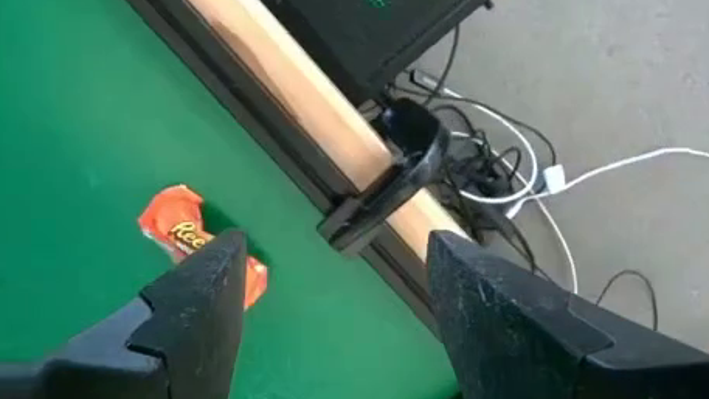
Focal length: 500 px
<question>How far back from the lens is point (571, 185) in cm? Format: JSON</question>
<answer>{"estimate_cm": 115.6}</answer>
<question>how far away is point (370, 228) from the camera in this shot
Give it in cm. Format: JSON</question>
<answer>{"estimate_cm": 25.1}</answer>
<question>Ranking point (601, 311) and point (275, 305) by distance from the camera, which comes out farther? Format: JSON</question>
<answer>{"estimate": "point (275, 305)"}</answer>
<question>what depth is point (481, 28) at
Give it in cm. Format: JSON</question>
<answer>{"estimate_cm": 105.1}</answer>
